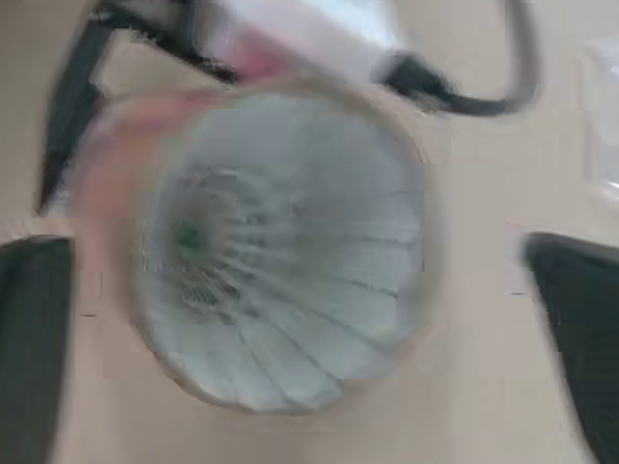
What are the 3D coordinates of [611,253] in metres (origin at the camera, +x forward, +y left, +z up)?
(0.091, -0.040, -0.003)

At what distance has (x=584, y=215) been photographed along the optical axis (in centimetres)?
50.0

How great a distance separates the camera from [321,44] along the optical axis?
143 millimetres

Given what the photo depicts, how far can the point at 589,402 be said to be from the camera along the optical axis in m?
0.092

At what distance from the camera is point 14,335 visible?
0.070 m

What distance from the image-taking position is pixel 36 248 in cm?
8.2

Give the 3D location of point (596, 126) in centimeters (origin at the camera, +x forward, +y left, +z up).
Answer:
(55.9, -23.3, 8.7)

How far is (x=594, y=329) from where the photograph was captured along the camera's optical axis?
0.090 meters

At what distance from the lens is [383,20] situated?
0.151 metres

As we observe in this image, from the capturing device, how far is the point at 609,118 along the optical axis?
58.0 centimetres

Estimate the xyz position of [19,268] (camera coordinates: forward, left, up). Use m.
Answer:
(0.075, 0.034, -0.004)

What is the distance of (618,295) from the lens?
0.085m
